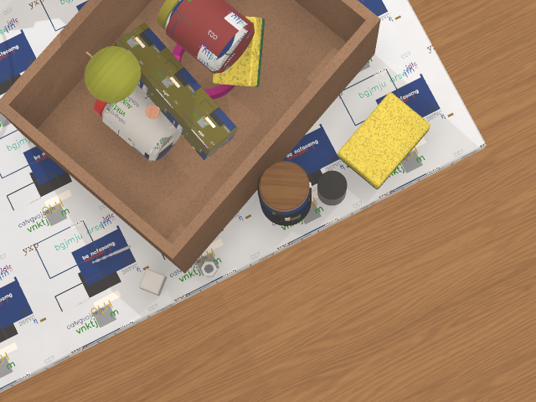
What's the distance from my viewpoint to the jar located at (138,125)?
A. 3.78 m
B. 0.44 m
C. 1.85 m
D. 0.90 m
C
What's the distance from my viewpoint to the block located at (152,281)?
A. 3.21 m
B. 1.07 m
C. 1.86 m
C
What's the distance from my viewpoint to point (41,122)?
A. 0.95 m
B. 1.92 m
B
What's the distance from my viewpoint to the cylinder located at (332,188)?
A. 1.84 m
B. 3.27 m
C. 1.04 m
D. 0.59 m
A
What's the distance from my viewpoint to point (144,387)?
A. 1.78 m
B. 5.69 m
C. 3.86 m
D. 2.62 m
D
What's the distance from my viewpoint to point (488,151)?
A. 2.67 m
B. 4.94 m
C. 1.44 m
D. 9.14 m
A
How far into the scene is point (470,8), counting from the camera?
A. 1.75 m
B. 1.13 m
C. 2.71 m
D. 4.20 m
C
